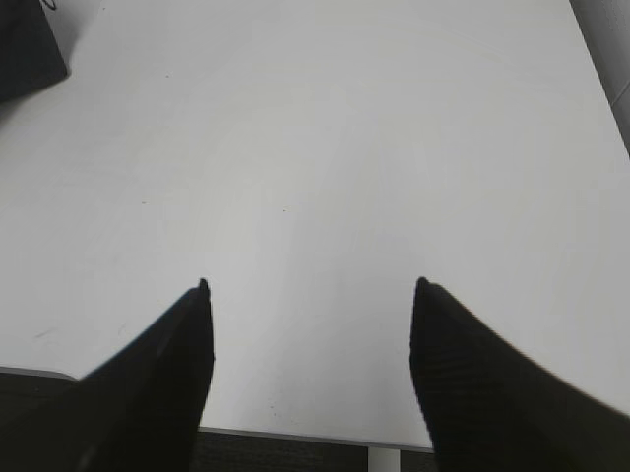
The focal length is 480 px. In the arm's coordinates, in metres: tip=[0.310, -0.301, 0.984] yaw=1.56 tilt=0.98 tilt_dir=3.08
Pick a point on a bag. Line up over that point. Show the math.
Bag: at (30, 49)
Going straight down, the gripper lands at: (284, 440)
Error right in the image ≈ -0.230 m
Error up in the image ≈ 0.318 m
Image right, in the arm's axes = (cos(yaw), sin(yaw)) = (cos(1.56), sin(1.56)) = (0.011, 1.000)
Image up, in the arm's axes = (-sin(yaw), cos(yaw)) = (-1.000, 0.011)
Move = error right × image right + error up × image up = -0.230 × (0.011, 1.000) + 0.318 × (-1.000, 0.011) = (-0.321, -0.227) m
Goal = tip + move = (0.310, -0.301) + (-0.321, -0.227) = (-0.011, -0.528) m
Distance to move = √((-0.321)² + (-0.227)²) = 0.393 m
Lined up already (within 0.02 m)? 0.393 ≥ 0.02, so no
